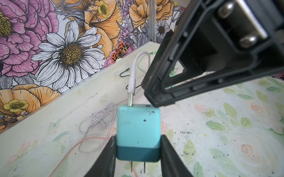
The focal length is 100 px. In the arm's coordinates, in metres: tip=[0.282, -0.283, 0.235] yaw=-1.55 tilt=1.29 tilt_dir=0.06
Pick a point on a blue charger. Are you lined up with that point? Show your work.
Blue charger: pixel (138, 122)
Spot straight below the gripper: (137, 142)
Gap right in the picture ≈ 0.003 m
Gap up in the picture ≈ 0.009 m
Picture right, in the arm's axes = (cos(yaw), sin(yaw)) = (cos(-1.55), sin(-1.55)) = (0.021, -1.000)
Picture up, in the arm's axes = (-sin(yaw), cos(yaw)) = (1.000, 0.021)
Move = gap right * picture right + gap up * picture up = 0.003 * (0.021, -1.000) + 0.009 * (1.000, 0.021) = (0.009, -0.003) m
Goal = tip + move = (0.282, -0.283) + (0.009, -0.003) = (0.291, -0.286) m
Length of the move = sqrt(0.009^2 + (-0.003)^2) = 0.009 m
Lined up (within 0.02 m)? 0.009 < 0.02, so yes
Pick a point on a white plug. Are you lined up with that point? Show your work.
White plug: pixel (132, 82)
Spot straight below the gripper: (137, 142)
Gap right in the picture ≈ -0.002 m
Gap up in the picture ≈ 0.045 m
Picture right, in the arm's axes = (cos(yaw), sin(yaw)) = (cos(-1.55), sin(-1.55)) = (0.021, -1.000)
Picture up, in the arm's axes = (-sin(yaw), cos(yaw)) = (1.000, 0.021)
Move = gap right * picture right + gap up * picture up = -0.002 * (0.021, -1.000) + 0.045 * (1.000, 0.021) = (0.045, 0.003) m
Goal = tip + move = (0.282, -0.283) + (0.045, 0.003) = (0.327, -0.280) m
Length of the move = sqrt(0.045^2 + 0.003^2) = 0.045 m
Lined up (within 0.02 m)? 0.045 >= 0.02, so no
